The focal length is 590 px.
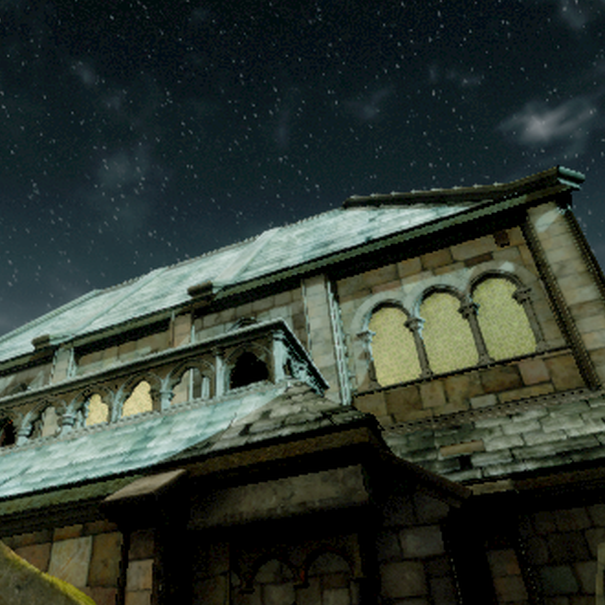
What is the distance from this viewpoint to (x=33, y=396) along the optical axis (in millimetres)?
10145

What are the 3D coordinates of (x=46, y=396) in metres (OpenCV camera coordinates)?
(-4.65, 1.73, 10.04)

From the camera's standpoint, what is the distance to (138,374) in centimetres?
958

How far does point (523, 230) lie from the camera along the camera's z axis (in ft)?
37.5

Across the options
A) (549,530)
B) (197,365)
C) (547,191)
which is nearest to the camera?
(549,530)

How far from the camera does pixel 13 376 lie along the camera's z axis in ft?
46.4

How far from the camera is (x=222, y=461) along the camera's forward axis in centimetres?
664

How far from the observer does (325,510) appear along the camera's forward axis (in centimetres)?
607

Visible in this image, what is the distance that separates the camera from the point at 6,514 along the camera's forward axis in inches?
287

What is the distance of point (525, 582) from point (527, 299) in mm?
5000

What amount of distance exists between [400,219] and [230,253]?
21.6 feet

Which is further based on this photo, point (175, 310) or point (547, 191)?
point (175, 310)

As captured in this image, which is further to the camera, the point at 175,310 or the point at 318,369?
the point at 175,310

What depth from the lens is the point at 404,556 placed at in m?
6.17

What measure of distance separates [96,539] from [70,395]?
357cm

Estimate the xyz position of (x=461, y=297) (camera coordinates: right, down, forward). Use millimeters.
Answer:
(2781, -39, 11081)

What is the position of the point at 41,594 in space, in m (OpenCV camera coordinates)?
(-2.33, 2.61, 4.85)

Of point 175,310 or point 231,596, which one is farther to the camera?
point 175,310

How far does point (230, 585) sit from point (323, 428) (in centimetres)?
200

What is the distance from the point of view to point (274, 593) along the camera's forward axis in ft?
19.7

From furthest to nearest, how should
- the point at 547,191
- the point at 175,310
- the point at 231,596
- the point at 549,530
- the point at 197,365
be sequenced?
the point at 175,310
the point at 547,191
the point at 197,365
the point at 549,530
the point at 231,596

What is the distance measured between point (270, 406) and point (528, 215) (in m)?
6.51

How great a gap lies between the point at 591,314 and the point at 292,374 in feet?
15.7
